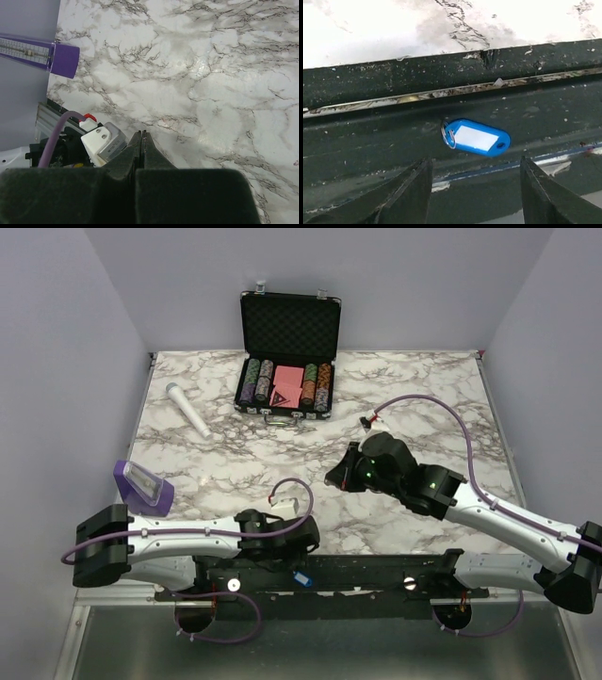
Euclidean distance the point at x=515, y=167 to the point at x=444, y=150 (millimetres): 58
the point at x=559, y=24 depth (from camera) (millimetres): 154
depth reading for the point at x=515, y=167 (millimetres): 211
the point at x=444, y=150 distance from viewpoint (millimetres): 191
